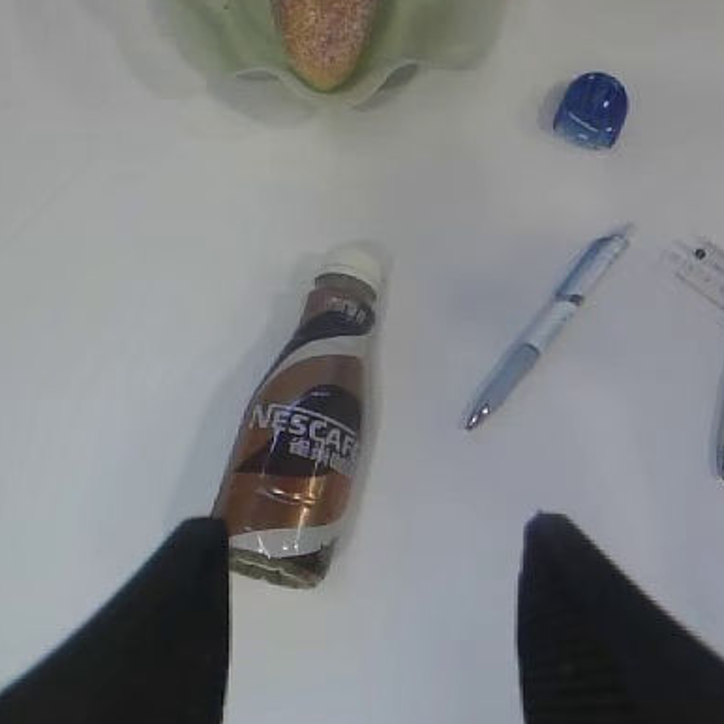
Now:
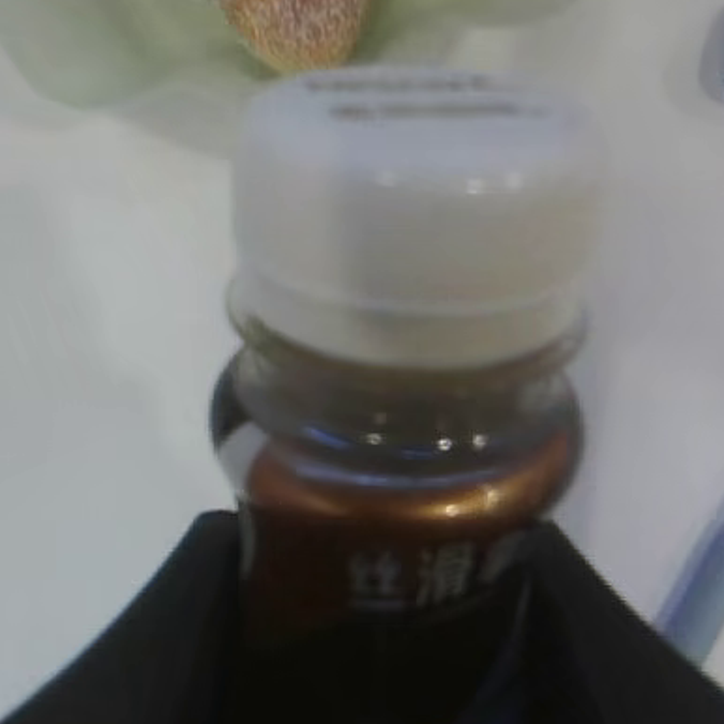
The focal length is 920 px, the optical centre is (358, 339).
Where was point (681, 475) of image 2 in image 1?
[504, 316]
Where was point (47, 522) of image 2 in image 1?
[152, 303]
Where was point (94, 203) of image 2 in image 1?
[196, 141]
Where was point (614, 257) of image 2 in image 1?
[480, 202]
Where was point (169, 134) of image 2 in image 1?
[242, 110]
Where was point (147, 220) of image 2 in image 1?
[225, 153]
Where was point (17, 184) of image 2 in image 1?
[154, 126]
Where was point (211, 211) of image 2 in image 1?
[261, 152]
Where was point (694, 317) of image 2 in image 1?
[520, 237]
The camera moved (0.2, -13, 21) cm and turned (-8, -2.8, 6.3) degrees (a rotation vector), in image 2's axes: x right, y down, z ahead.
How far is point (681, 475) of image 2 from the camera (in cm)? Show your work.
Same point in image 1: (504, 316)
Lens distortion: small
Corrected for the turn = (504, 316) rotated by (8, 2.8, -6.3) degrees = (542, 167)
Shift in y = 167 − 475 = -308 px
Pixels from centre = 167 − 339 = -172 px
Depth = (focal length × move down − pixels from centre × move ahead) / shift = (920 × (-13) − (-172) × 21) / (-308) = (-11960 − (-3612)) / (-308) = -8348 / (-308) = 27.1 cm
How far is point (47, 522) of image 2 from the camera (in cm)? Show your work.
Same point in image 1: (152, 303)
Lens distortion: small
Corrected for the turn = (152, 303) rotated by (8, 2.8, -6.3) degrees = (186, 195)
Shift in y = 195 − 522 = -327 px
Pixels from centre = 195 − 339 = -144 px
Depth = (focal length × move down − pixels from centre × move ahead) / shift = (920 × (-13) − (-144) × 21) / (-327) = (-11960 − (-3024)) / (-327) = -8936 / (-327) = 27.3 cm
